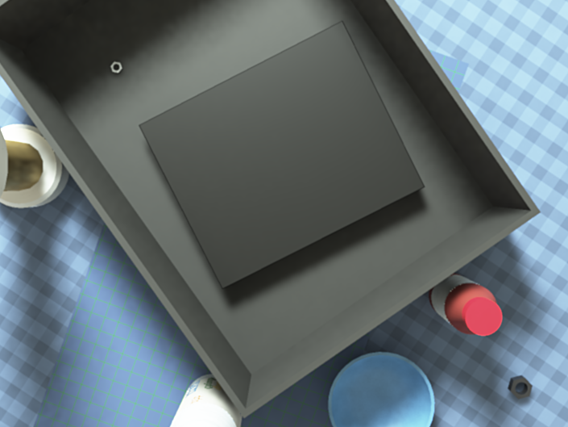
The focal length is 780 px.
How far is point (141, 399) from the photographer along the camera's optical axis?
2.528ft

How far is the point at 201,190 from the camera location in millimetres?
733

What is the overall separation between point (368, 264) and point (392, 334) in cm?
7.4

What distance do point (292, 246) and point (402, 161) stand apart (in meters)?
0.131

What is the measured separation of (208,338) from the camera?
2.268 feet

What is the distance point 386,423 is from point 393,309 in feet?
0.576

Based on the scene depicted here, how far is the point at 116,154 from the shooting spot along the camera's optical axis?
758 mm

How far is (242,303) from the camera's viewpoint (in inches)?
30.07

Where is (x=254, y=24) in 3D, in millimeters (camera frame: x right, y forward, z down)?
(-29, 753, -183)

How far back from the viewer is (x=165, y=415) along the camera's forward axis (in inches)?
30.36

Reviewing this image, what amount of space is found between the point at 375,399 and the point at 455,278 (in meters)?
0.147

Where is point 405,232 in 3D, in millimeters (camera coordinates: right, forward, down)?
(119, 761, 19)

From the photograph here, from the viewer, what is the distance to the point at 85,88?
2.479 ft

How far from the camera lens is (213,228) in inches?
28.91

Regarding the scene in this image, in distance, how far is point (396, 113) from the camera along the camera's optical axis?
2.482 ft

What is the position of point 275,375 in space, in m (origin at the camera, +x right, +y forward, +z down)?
(-0.007, 0.691, 0.144)

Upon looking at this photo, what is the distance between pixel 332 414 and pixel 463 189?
0.825 ft

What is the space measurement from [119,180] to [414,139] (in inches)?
11.44
